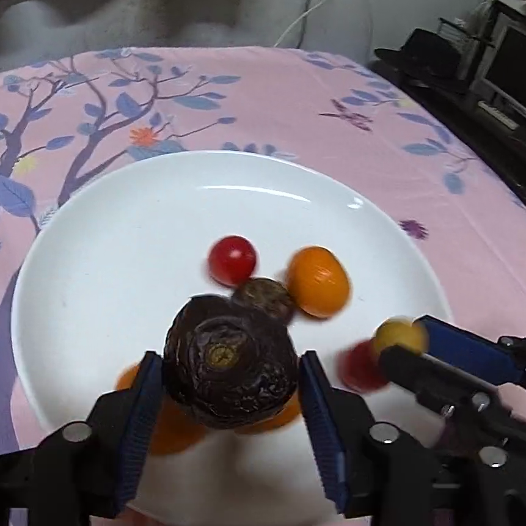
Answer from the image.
If you cropped inward from the left edge of this photo, which would be cut off first, the dark wrinkled fruit @ (228, 357) or the small yellow fruit @ (409, 335)?
Options: the dark wrinkled fruit | the small yellow fruit
the dark wrinkled fruit
Making a two-panel strip of the dark wrinkled fruit @ (228, 357) and the small yellow fruit @ (409, 335) arranged as they are in the photo, which panel goes on the right, the small yellow fruit @ (409, 335) or the dark wrinkled fruit @ (228, 357)?
Options: the dark wrinkled fruit | the small yellow fruit
the small yellow fruit
